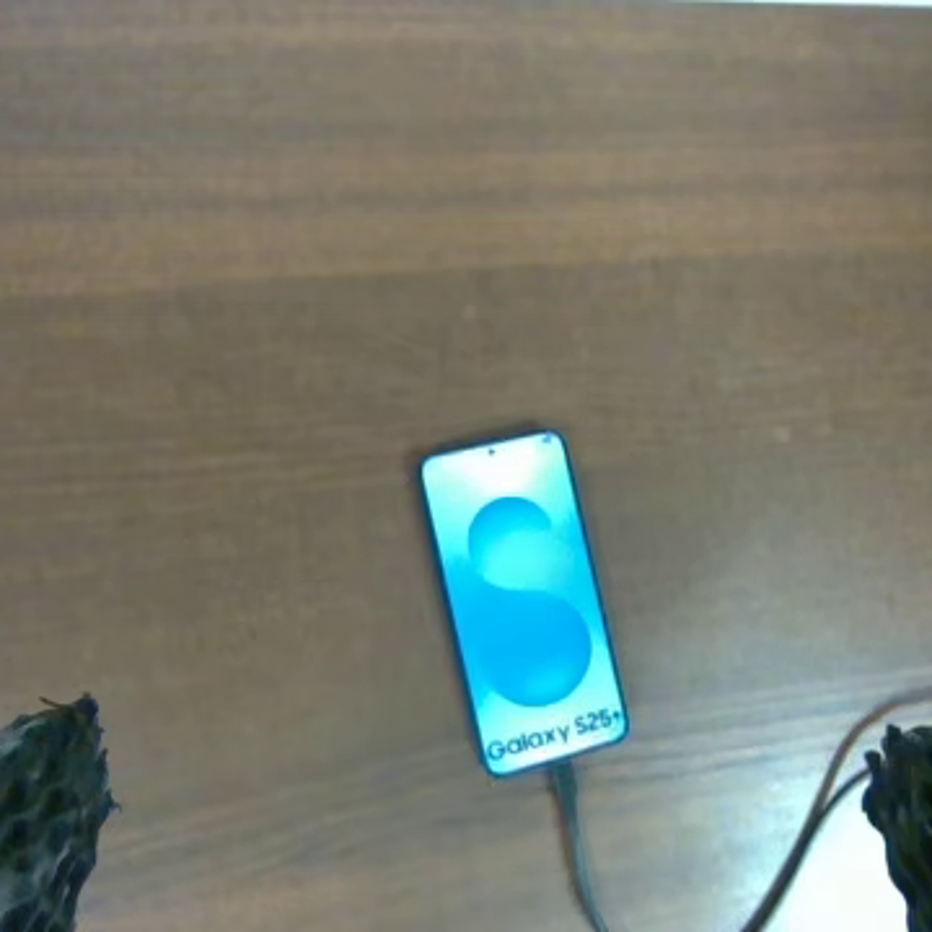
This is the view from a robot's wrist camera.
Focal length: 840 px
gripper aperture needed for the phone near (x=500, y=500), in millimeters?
73mm

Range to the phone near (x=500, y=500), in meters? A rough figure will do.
0.41m

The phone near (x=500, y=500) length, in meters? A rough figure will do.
0.16m

